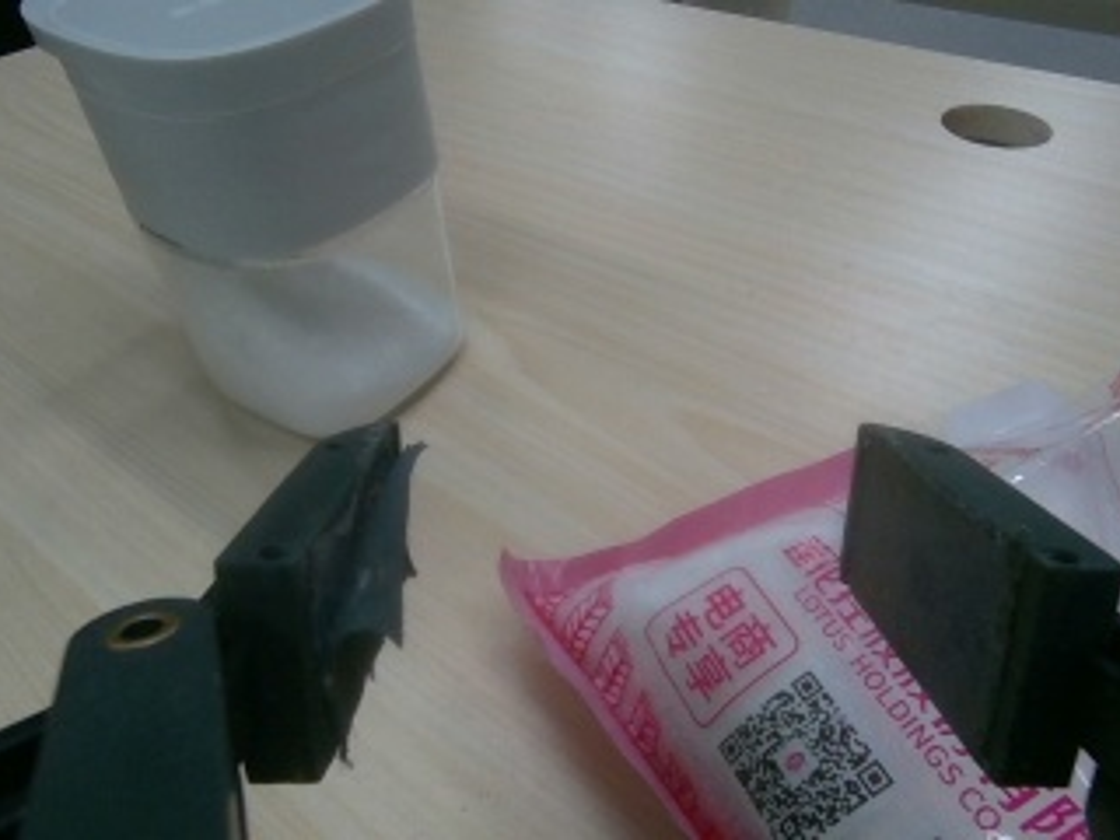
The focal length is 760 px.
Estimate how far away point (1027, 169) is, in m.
0.337
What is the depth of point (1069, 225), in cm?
30.4
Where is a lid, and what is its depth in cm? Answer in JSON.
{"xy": [162, 57], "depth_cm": 15.2}
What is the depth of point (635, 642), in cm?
15.2
